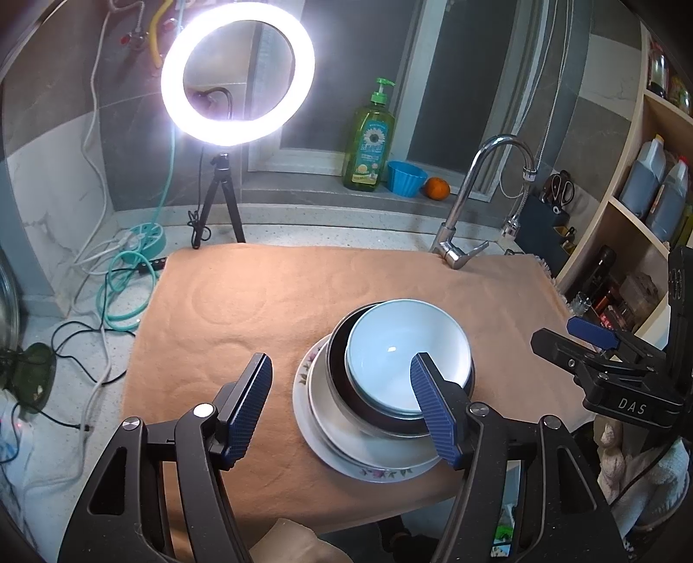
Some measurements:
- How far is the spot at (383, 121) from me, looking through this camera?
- Approximately 19.5 inches.
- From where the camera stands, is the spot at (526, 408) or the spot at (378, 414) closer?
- Should be the spot at (378, 414).
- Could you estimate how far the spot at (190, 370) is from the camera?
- Depth: 11.0 inches.
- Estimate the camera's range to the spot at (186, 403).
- It's roughly 9.8 inches from the lens.
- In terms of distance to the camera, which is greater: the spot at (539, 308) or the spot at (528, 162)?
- The spot at (539, 308) is deeper.
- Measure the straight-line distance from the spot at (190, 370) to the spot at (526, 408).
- I get 19.3 inches.
